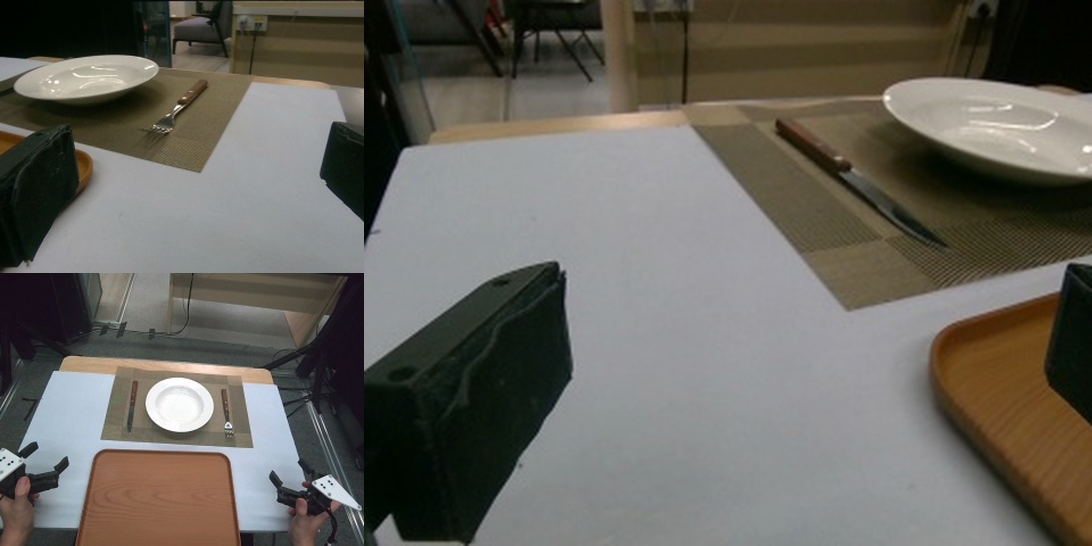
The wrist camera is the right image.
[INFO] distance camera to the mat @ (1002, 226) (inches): 12.1
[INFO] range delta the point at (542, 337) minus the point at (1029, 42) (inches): -51.9
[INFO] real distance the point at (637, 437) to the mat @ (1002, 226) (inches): 10.3
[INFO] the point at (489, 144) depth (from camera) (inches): 14.8
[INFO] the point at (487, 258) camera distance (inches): 10.2
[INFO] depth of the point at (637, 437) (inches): 6.9
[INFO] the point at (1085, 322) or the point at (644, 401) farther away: point at (644, 401)
